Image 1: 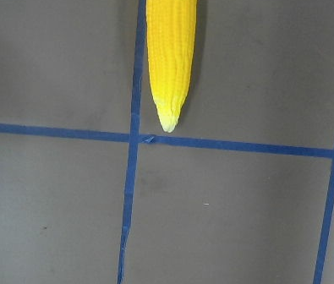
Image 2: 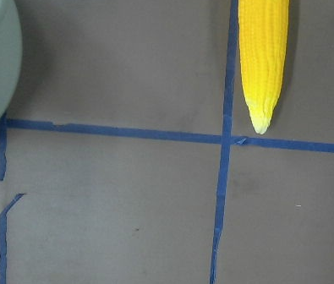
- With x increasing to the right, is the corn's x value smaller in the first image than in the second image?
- Yes.
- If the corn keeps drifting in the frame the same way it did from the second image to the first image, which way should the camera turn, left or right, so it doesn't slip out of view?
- Left.
